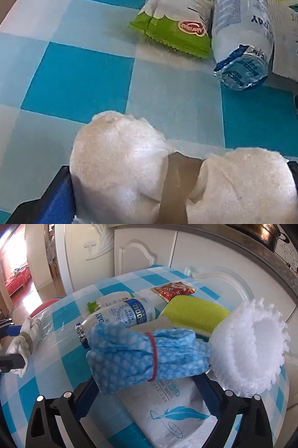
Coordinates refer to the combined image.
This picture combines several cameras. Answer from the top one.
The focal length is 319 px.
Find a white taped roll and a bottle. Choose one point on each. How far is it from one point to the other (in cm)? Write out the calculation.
White taped roll: pixel (183, 198), depth ≈ 9.6 cm
Bottle: pixel (238, 28), depth ≈ 19.3 cm
Difference across the image ≈ 7.9 cm
Depth difference = 19.3 − 9.6 = 9.7 cm
Straight-line distance = √(difference across the image² + depth difference²) = √(7.9² + 9.7²) = 12.5 cm
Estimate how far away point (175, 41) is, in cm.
20.8
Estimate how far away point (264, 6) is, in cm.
21.1
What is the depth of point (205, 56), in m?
0.213
